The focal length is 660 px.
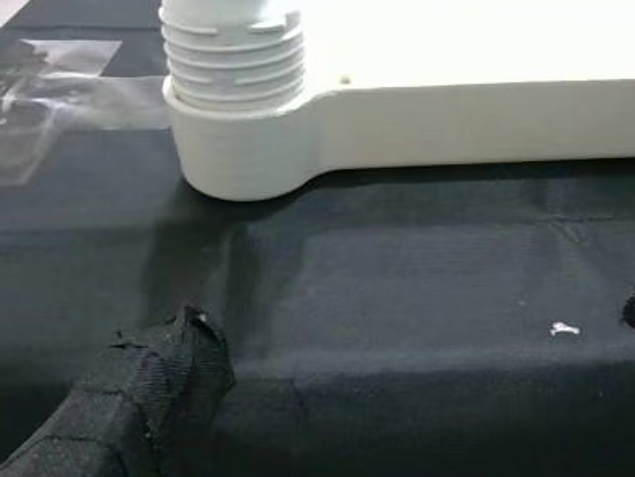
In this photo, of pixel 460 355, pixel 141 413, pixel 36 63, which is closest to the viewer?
pixel 141 413

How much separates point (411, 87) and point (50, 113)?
0.193m

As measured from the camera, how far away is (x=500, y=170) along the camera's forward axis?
25.9 cm

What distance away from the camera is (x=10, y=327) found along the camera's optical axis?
0.210 metres

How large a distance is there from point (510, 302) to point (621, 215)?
0.218 ft

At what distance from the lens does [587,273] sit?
211 mm

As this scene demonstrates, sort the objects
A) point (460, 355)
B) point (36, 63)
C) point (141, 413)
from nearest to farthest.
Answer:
point (141, 413) < point (460, 355) < point (36, 63)

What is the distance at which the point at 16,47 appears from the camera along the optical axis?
415 mm

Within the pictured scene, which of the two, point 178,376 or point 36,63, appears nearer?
point 178,376

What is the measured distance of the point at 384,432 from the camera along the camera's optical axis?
0.609ft

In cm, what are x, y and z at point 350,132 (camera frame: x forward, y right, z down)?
(24.1, 1.2, -3.8)

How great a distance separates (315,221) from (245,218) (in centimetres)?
2.6

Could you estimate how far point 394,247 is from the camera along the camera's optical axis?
22.6 centimetres

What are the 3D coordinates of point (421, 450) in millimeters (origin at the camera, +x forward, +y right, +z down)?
(187, 30, 62)

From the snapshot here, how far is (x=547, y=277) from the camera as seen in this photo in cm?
21.1

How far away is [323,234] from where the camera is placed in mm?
234

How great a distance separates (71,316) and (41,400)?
1.14 inches

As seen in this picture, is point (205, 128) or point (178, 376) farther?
point (205, 128)

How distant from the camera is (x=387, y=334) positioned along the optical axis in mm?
199

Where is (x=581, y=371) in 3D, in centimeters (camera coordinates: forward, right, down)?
(18.4, 7.7, 3.9)

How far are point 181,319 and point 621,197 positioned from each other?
0.656 feet

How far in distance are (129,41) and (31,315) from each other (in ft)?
0.783

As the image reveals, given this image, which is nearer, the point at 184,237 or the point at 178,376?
the point at 178,376
